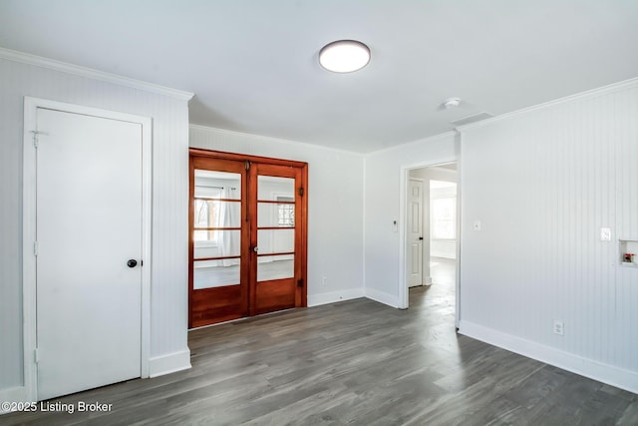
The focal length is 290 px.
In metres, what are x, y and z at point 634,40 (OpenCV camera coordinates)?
(2.00, -1.09, 1.84)

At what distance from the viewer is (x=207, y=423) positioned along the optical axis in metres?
1.99

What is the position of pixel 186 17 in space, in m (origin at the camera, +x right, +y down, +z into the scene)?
(-0.76, -1.13, 1.67)

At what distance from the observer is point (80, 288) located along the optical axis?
7.59 feet

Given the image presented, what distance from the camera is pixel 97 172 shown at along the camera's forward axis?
2377 millimetres

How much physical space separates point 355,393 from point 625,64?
10.6 ft

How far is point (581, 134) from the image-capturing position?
2691 millimetres

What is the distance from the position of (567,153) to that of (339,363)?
2994 millimetres

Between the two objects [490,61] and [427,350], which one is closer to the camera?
[490,61]

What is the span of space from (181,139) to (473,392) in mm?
3373

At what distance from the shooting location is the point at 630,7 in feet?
5.07

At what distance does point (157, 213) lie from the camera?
8.59ft

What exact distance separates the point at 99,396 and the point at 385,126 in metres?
3.86

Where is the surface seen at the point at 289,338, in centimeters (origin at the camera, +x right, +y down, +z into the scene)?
(-35, 147, 340)

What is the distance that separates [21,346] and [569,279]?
15.2 ft

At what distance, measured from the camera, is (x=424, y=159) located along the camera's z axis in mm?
4262

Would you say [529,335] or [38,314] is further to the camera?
[529,335]

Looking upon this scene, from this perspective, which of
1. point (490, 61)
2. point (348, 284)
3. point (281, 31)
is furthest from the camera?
point (348, 284)

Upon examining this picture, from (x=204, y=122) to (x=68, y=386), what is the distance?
2.88m

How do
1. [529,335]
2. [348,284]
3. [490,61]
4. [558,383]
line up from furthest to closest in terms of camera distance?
1. [348,284]
2. [529,335]
3. [558,383]
4. [490,61]

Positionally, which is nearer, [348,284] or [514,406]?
[514,406]

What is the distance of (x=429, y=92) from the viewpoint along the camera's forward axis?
265cm

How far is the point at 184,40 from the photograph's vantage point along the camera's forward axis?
190 cm
